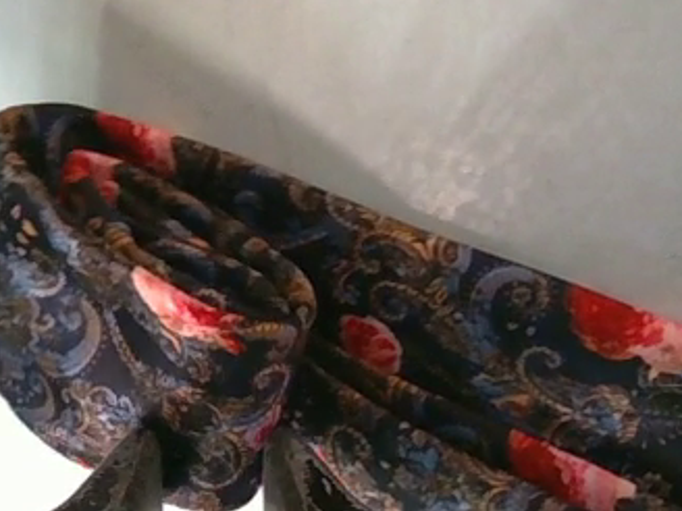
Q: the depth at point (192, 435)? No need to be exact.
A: 5 inches.
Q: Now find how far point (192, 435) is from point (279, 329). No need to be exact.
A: 1 inch.
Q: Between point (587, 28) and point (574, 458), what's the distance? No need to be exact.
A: 2 inches.
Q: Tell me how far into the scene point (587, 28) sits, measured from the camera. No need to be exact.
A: 5 inches.
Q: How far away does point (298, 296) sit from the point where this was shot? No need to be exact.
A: 5 inches.
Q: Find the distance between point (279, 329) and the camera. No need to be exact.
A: 5 inches.
